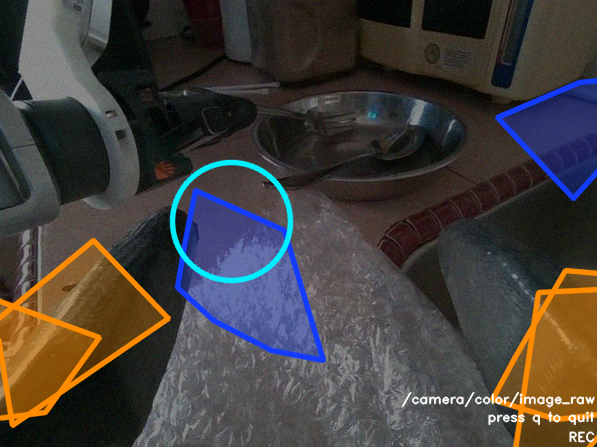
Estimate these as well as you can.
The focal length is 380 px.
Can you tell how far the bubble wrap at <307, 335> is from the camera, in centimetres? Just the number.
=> 14.2
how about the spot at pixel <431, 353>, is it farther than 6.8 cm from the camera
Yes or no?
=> yes
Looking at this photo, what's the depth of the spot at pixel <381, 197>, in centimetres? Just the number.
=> 25.3
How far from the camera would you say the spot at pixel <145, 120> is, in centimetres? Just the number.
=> 17.7
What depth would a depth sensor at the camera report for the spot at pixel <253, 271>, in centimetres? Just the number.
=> 17.2
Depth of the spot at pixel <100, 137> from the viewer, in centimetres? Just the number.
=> 16.6
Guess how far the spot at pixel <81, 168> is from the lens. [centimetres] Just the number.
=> 16.2
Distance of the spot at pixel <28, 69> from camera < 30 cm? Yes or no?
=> yes
